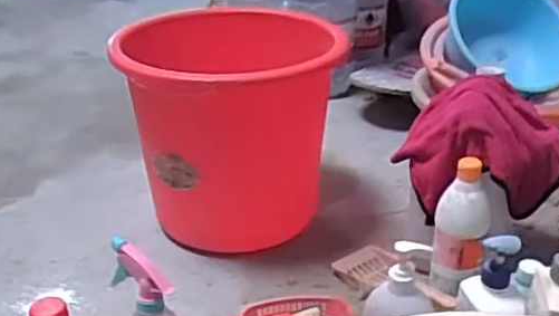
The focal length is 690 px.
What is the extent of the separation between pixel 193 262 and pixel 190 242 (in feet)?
0.12

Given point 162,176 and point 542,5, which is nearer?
point 162,176

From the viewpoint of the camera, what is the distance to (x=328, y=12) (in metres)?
1.48

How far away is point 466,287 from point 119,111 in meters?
0.96

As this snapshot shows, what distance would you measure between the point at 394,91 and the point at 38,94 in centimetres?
84.7

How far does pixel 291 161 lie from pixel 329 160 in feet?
1.24

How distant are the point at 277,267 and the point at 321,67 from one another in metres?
0.31

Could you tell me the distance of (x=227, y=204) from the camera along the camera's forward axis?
99.8 cm

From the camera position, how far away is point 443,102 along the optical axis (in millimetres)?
922

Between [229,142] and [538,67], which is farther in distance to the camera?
[538,67]

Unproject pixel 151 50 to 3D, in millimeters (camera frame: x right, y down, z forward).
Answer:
(-174, -145, 936)

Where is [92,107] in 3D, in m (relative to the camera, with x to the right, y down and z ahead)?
(-0.419, -0.111, 1.535)

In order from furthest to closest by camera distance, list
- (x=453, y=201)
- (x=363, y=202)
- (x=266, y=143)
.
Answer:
(x=363, y=202), (x=266, y=143), (x=453, y=201)

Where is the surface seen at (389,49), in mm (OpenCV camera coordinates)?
(305, -298, 1917)

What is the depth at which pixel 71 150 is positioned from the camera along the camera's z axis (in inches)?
53.35

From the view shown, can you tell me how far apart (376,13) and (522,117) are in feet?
2.55

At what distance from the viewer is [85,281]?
978 mm

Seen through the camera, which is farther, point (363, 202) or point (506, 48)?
point (506, 48)

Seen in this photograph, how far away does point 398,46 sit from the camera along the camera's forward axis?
1.93m

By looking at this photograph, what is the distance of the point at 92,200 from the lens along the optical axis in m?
1.20

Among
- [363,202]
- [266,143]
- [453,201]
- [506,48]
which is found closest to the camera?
[453,201]

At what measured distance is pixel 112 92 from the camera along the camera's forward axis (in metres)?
1.58

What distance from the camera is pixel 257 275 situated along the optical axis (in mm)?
996
